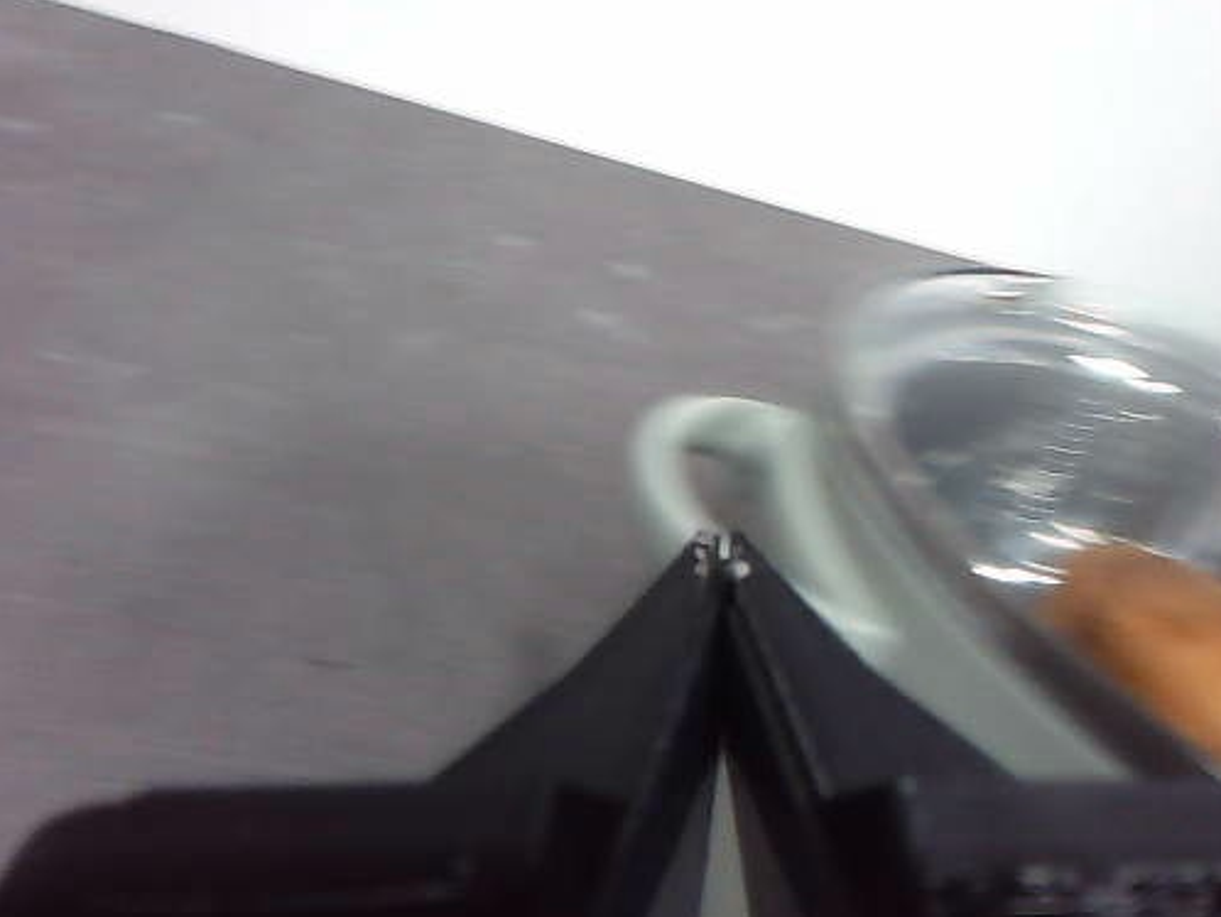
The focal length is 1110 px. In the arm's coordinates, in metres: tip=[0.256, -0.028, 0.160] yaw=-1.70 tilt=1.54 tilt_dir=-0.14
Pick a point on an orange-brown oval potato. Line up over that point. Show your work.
Orange-brown oval potato: at (1205, 665)
Going straight down, the gripper lands: below the picture
Gap right in the picture ~ 0.152 m
Gap up in the picture ~ 0.119 m
Picture right, in the arm's axes = (cos(yaw), sin(yaw)) = (cos(-1.70), sin(-1.70)) = (-0.129, -0.992)
Picture up, in the arm's axes = (-sin(yaw), cos(yaw)) = (0.992, -0.129)
Move = gap right * picture right + gap up * picture up = 0.152 * (-0.129, -0.992) + 0.119 * (0.992, -0.129) = (0.098, -0.166) m
Goal = tip + move = (0.256, -0.028) + (0.098, -0.166) = (0.354, -0.194) m
Length of the move = sqrt(0.098**2 + (-0.166)**2) = 0.193 m
Lined up before moving (within 0.02 m)? 0.193 >= 0.02, so no
